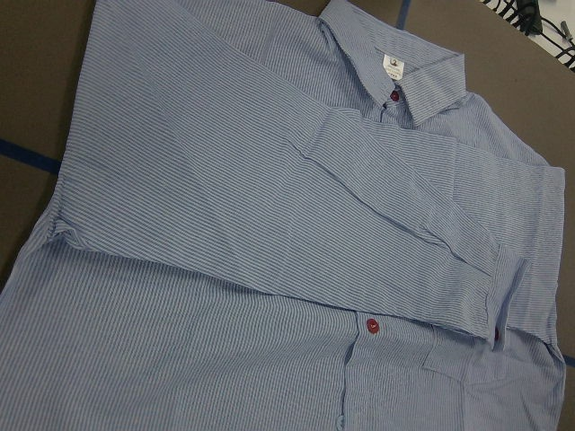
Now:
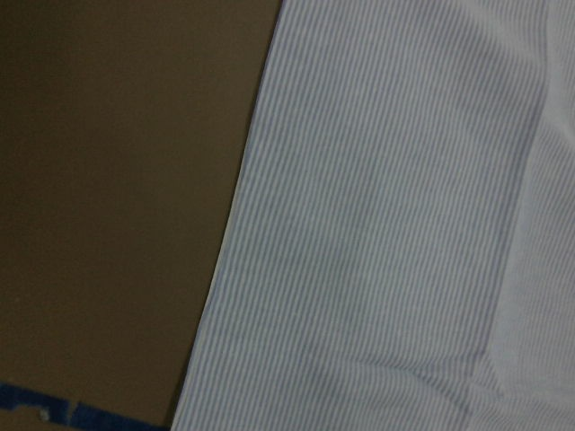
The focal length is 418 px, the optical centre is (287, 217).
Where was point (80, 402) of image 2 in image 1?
out of view
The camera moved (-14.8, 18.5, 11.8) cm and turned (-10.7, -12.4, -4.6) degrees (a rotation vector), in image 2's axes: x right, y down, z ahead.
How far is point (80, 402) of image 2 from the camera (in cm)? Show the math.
In image 1: out of view, so can't triangulate
Estimated depth: about 16.2 cm
